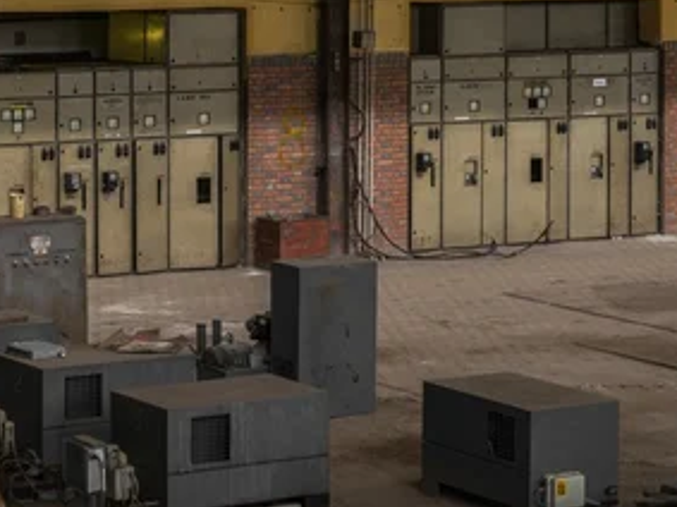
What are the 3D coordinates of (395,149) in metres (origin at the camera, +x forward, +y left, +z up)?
(29.04, -0.66, 1.20)

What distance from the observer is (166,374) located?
17876 millimetres

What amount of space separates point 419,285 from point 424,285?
0.05 meters

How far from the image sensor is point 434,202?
29.4 m

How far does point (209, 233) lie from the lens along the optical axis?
1104 inches

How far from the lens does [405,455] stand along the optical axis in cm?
1911

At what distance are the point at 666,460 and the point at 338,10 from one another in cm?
1085

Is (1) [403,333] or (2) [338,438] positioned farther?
(1) [403,333]

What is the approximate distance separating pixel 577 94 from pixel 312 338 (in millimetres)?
10718

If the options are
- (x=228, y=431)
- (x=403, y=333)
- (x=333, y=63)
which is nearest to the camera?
(x=228, y=431)

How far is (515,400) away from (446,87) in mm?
12583

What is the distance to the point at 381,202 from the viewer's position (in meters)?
29.0

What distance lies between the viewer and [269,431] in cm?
1643

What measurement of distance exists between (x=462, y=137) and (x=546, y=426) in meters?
12.9

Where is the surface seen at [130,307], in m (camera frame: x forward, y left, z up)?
(25.54, 2.11, -0.55)

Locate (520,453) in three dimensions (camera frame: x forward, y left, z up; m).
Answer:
(16.85, -1.21, -1.33)

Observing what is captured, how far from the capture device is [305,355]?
797 inches

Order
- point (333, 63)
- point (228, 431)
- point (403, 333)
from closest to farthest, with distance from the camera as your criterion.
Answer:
1. point (228, 431)
2. point (403, 333)
3. point (333, 63)

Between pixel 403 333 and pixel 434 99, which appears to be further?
pixel 434 99

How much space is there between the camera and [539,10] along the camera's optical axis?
3030cm

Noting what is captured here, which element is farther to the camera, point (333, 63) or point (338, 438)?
point (333, 63)

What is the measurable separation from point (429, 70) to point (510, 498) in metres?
12.8

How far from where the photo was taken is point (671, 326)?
2477 cm
